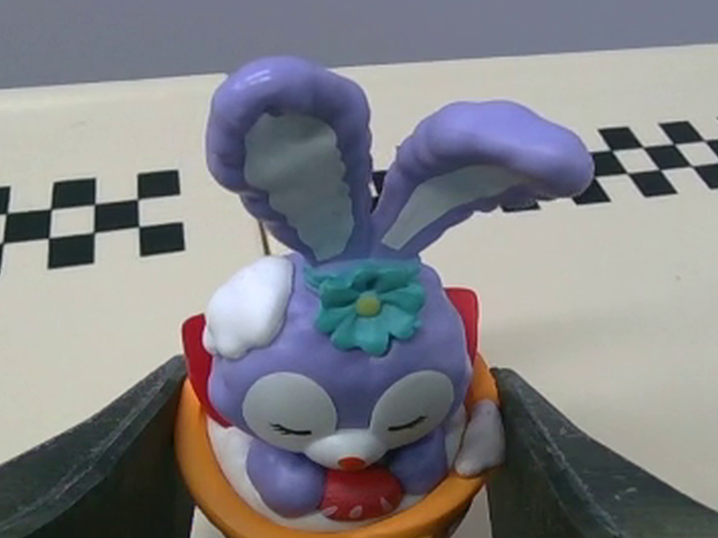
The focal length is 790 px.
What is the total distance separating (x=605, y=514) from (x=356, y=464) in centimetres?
4.1

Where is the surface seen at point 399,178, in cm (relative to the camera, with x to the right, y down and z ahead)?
(0.5, -1.2, 10.5)

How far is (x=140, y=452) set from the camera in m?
0.11

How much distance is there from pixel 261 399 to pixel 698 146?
8.56 inches

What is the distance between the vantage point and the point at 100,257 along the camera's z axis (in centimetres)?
21.6

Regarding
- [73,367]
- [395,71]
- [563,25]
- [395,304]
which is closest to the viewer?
[395,304]

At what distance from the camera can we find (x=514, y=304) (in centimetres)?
21.2

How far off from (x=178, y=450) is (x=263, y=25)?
1.266 feet

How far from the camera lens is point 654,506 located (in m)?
0.08

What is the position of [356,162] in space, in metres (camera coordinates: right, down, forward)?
(0.000, -0.013, 0.100)

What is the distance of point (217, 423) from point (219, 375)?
11 mm

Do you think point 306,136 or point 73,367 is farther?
point 73,367

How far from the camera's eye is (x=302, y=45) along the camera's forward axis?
48.2cm

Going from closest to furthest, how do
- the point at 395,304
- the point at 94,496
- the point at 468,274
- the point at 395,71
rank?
the point at 94,496 < the point at 395,304 < the point at 468,274 < the point at 395,71

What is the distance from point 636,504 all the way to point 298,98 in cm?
5.7

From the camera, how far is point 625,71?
303 millimetres

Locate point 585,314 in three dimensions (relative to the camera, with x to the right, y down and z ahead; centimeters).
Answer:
(6.1, 1.2, 21.1)

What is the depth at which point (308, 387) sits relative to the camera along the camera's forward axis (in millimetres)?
108

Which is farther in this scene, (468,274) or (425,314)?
(468,274)

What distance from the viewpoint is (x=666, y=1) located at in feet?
1.71

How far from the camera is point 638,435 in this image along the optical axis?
18.2 centimetres

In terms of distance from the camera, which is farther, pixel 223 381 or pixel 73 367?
pixel 73 367

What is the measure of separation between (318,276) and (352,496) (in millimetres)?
32
